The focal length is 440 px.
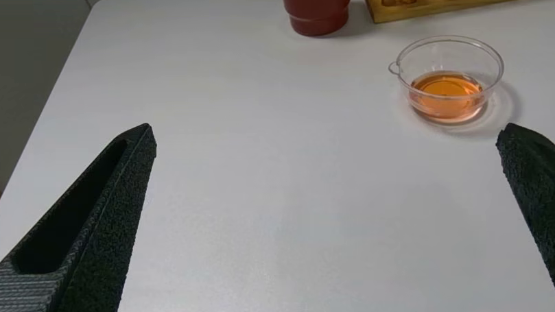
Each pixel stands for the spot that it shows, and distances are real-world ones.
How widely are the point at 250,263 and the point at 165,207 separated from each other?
9.6cm

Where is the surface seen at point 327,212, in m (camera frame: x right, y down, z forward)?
(0.039, 0.043, 0.337)

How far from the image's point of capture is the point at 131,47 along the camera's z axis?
0.573 m

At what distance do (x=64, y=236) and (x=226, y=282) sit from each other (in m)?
0.242

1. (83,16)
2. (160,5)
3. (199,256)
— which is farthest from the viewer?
(83,16)

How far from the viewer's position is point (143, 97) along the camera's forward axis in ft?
1.602

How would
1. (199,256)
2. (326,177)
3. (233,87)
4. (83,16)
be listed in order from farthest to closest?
(83,16) → (233,87) → (326,177) → (199,256)

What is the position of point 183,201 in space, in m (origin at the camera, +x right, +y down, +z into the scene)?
(-0.078, 0.038, 0.373)

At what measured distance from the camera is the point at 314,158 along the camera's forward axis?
379 mm

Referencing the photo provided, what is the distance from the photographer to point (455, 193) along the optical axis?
32.7cm

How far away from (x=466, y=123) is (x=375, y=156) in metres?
0.086

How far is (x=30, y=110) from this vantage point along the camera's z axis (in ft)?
2.897

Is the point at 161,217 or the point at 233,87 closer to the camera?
the point at 161,217

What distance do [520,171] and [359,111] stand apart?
303mm

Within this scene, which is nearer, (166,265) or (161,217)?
(166,265)

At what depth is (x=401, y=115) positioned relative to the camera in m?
0.395

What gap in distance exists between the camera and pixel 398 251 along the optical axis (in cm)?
30.4

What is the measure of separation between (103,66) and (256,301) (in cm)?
38.5

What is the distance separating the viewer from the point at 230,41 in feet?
1.759

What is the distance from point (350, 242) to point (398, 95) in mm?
166

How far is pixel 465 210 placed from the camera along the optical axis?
12.40 inches

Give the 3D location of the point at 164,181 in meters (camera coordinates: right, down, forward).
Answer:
(-0.099, 0.022, 0.393)

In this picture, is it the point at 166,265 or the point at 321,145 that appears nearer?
the point at 166,265
